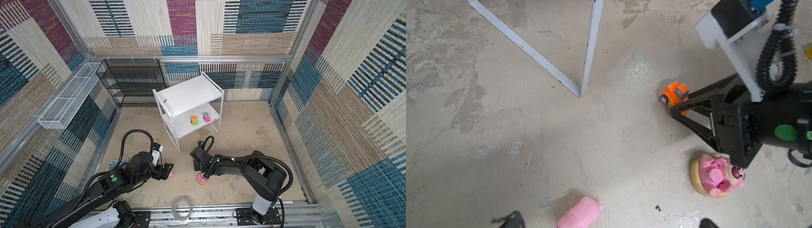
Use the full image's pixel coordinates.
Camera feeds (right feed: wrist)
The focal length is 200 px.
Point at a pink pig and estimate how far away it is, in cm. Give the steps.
Pixel: (579, 218)
Edge pixels: (568, 210), (590, 224)
Apparent span = sqrt((590 - 568)^2 + (224 - 210)^2) = 26 px
Physical span: about 2.8 cm
Distance from the camera = focal length * physical span / apparent span = 200 * 2.8 / 26 = 21.5 cm
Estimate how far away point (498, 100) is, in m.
0.25
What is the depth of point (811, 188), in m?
0.30
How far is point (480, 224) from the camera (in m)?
0.21
